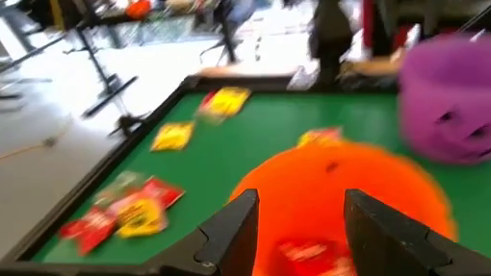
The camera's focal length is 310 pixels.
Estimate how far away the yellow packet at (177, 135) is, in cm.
66.4
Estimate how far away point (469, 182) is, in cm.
42.5
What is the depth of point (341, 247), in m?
0.339
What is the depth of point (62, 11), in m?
2.053
